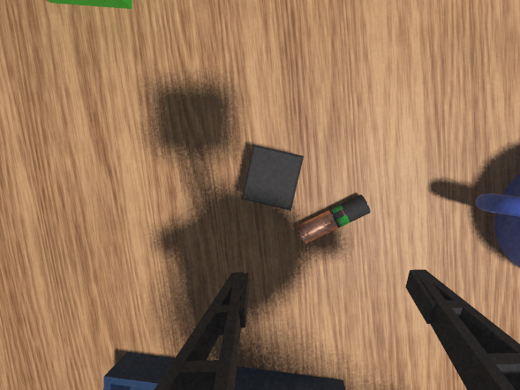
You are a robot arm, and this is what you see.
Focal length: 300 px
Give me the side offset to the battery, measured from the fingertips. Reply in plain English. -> 1.8 cm right to line up with the battery.
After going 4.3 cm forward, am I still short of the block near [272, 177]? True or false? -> True.
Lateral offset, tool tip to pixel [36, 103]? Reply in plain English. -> 19.3 cm left, more or less.
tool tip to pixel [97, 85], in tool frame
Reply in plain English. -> Go 14.6 cm left, 6.3 cm up and 14.1 cm forward.
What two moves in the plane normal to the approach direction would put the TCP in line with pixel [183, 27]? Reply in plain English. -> The move is 8.3 cm left and 9.9 cm up.
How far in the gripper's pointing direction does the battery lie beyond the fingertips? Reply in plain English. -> The battery: 8.3 cm.
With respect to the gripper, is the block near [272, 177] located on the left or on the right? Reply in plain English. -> Left, as far as I can tell.
